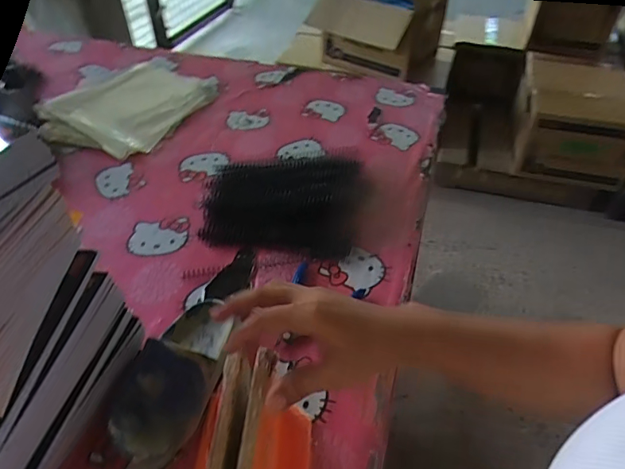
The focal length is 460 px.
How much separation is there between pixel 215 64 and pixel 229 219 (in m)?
0.53

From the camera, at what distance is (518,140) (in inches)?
71.11

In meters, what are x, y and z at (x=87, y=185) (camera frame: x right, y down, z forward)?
(-0.344, -0.075, 0.704)

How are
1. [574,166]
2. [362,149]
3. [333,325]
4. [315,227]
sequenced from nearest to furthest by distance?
[333,325] < [315,227] < [362,149] < [574,166]

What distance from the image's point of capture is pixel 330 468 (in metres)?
0.42

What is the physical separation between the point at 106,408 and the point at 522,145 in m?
1.78

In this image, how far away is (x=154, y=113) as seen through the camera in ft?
2.71

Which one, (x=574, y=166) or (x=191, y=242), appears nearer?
(x=191, y=242)

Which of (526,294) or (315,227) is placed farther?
(526,294)

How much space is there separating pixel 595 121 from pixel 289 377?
1.88 m

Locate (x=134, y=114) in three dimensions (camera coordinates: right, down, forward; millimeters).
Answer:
(-319, -216, 824)

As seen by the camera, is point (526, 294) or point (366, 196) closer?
point (366, 196)

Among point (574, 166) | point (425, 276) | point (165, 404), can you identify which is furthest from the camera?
point (574, 166)

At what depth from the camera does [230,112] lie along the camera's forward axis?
2.759 feet

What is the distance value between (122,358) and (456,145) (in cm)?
168.6

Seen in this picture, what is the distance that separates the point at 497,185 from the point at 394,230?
5.078 feet

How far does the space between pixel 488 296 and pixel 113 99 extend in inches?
56.48

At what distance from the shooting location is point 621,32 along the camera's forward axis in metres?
2.15

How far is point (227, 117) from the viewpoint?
836 millimetres

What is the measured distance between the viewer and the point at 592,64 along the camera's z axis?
6.334 ft

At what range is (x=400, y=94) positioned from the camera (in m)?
0.91

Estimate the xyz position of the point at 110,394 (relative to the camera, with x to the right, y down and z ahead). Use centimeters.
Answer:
(-19.2, 15.2, 43.6)

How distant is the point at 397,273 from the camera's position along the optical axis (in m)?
0.58
